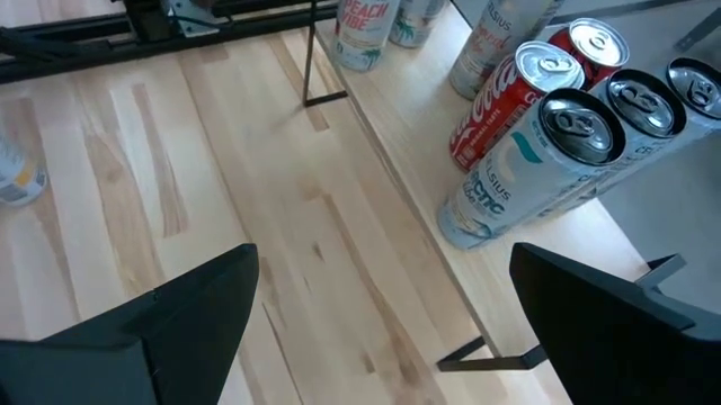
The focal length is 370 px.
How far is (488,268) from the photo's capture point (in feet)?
1.083

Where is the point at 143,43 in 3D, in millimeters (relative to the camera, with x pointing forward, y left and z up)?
(518, 306, 225)

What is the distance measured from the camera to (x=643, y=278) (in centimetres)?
32.4

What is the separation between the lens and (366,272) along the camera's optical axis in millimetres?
459

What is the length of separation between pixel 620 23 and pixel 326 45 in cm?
267.2

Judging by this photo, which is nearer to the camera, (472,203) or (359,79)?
(472,203)

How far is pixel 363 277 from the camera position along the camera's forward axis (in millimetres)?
456

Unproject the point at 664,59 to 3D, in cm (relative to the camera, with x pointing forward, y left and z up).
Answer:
(218.9, -184.7, 85.4)

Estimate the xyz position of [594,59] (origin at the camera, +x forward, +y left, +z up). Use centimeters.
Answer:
(29.0, -18.8, 11.3)

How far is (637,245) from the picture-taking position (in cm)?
158.2

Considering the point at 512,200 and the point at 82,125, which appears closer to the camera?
the point at 512,200

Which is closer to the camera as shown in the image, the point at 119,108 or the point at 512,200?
the point at 512,200

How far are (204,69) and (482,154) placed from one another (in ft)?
1.410

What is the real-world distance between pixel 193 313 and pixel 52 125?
544mm

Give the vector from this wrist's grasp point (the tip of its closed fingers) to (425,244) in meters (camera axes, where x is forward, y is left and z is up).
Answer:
(0.381, -0.079, -0.040)

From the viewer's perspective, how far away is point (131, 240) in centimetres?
42.3

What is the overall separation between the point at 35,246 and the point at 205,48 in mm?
348

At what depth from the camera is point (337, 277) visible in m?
0.450

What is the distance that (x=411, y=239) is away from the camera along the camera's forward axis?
0.489 meters

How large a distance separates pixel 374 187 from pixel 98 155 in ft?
1.168

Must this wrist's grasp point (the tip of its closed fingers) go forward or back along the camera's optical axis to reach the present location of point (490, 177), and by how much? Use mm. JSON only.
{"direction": "forward", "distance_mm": 143}

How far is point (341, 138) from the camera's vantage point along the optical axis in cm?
53.6

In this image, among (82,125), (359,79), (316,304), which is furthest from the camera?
(82,125)

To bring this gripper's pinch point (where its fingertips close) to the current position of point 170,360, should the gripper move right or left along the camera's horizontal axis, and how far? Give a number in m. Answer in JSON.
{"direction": "left", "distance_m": 0.044}

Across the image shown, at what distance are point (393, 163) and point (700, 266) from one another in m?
1.944

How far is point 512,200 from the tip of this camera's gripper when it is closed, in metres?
0.165

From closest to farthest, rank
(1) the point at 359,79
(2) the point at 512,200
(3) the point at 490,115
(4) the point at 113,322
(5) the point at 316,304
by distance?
(4) the point at 113,322, (2) the point at 512,200, (3) the point at 490,115, (1) the point at 359,79, (5) the point at 316,304
